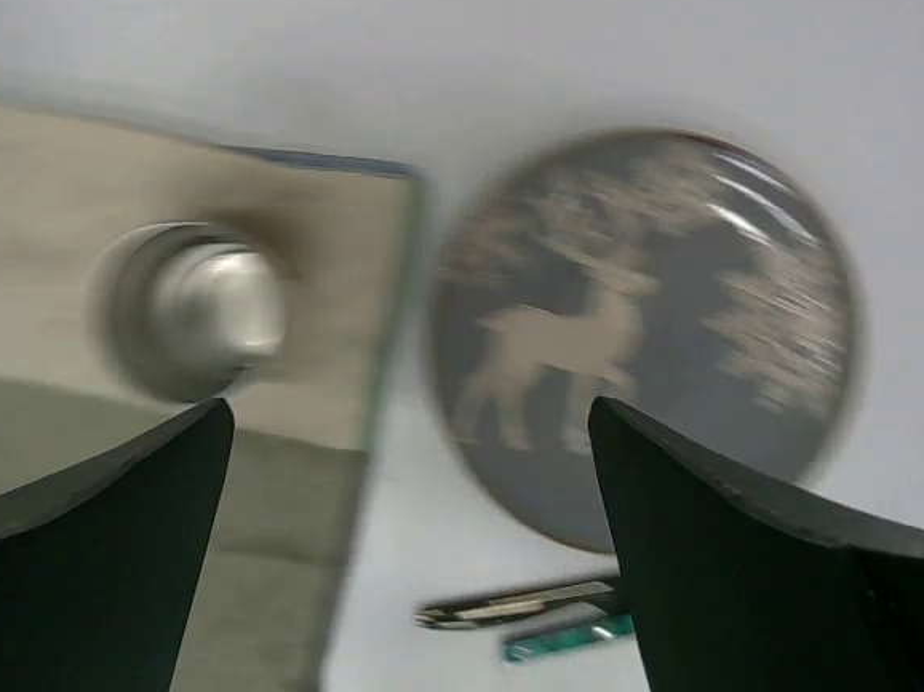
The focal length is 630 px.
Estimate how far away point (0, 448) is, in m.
0.35
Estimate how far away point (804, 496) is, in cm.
8.8
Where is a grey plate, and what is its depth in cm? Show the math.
Pixel: (656, 270)
Opposite edges: (442, 405), (840, 251)
Size in pixels = sqrt((840 - 442)**2 + (405 - 251)**2) = 427 px
Actual size ~ 20.9 cm
Depth = focal length * actual size / size in pixels = 630 * 20.9 / 427 = 30.8 cm
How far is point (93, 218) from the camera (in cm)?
32.5
